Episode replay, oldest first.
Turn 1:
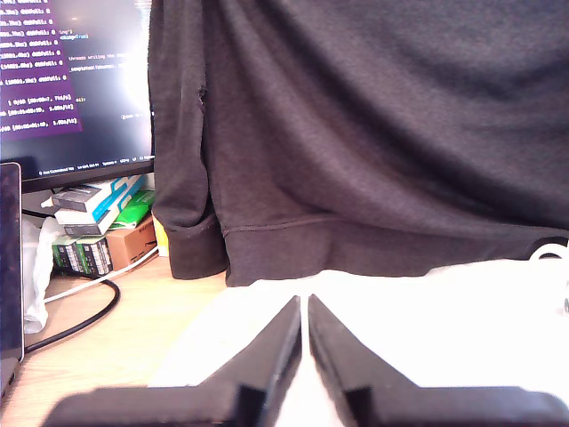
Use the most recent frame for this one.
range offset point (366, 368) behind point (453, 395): 2.9 cm
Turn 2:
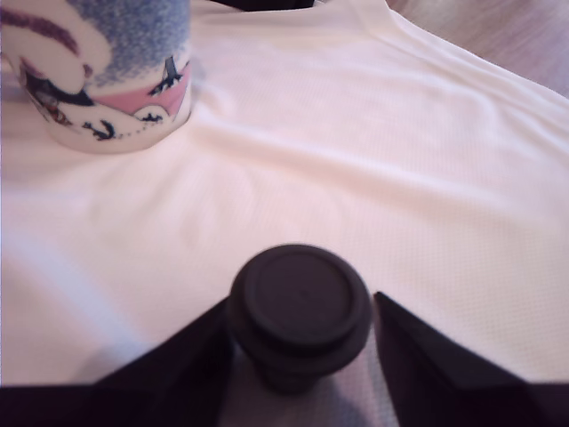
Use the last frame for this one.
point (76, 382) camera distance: 11.3 cm
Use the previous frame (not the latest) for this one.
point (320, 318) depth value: 11.2 cm
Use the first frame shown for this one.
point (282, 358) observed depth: 9.1 cm
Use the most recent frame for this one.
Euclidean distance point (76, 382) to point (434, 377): 9.5 cm
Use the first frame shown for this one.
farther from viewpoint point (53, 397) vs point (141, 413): point (53, 397)
